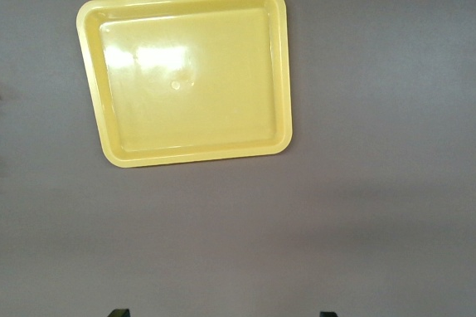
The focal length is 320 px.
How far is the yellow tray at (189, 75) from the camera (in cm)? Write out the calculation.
Real size: about 33.3 cm
Edge pixels: (89, 84), (288, 74)
Size in the image = sqrt((288 - 89)^2 + (84 - 74)^2) = 199 px
Distance = focal length * real size / size in the image = 320 * 33.3 / 199 = 53.5 cm
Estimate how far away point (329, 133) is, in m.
0.590
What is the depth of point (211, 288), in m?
0.675
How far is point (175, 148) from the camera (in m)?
0.591
